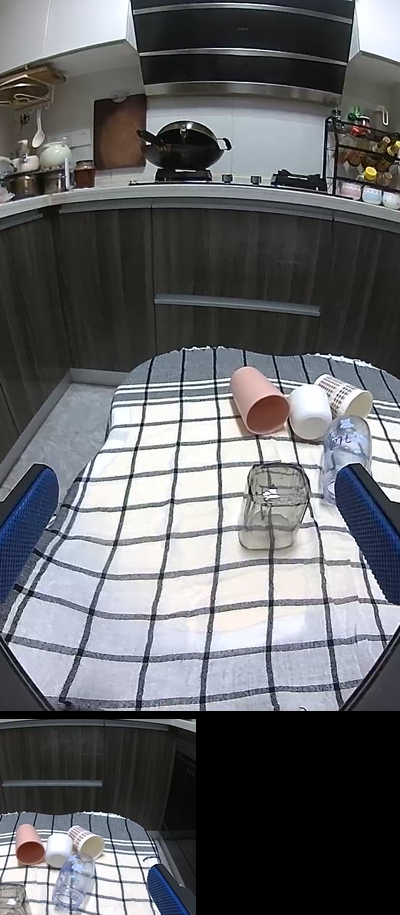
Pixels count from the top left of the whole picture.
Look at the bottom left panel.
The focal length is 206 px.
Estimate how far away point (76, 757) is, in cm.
110.7
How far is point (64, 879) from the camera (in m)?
0.393
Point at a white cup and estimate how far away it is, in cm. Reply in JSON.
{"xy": [58, 850], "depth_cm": 48.1}
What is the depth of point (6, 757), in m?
1.124
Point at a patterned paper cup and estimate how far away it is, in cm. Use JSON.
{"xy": [87, 842], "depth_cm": 50.3}
